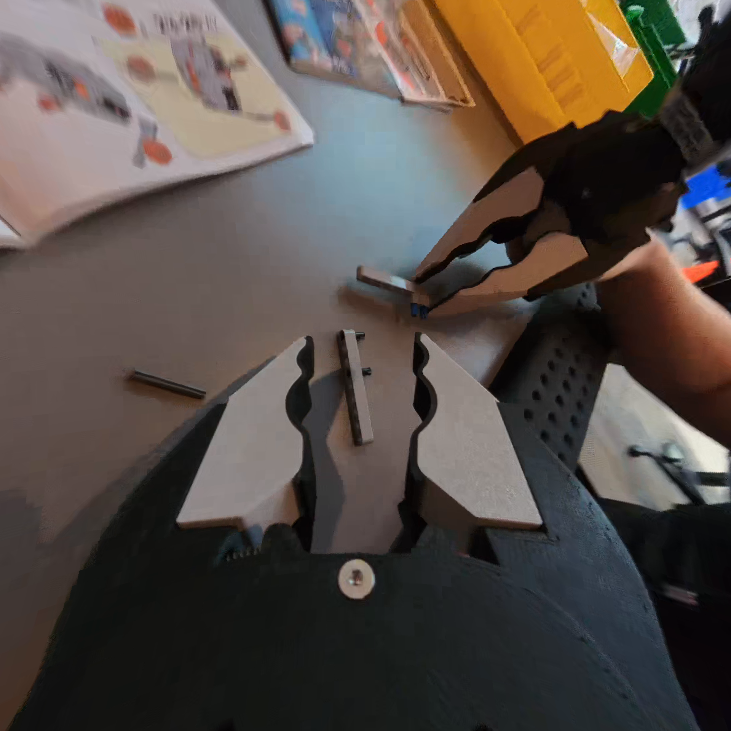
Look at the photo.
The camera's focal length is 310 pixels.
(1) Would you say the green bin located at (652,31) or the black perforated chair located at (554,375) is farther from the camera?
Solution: green bin
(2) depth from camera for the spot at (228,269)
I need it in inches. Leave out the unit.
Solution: 6.7
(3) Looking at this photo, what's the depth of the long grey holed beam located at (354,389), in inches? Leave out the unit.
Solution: 7.2
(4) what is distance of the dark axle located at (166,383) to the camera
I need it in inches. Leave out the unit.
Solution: 5.5
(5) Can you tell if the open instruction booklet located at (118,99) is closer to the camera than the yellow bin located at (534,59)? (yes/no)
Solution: Yes
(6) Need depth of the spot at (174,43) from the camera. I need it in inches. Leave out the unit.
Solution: 7.1
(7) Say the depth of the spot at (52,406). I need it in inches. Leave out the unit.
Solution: 4.8
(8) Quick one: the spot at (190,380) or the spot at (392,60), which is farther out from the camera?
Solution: spot at (392,60)
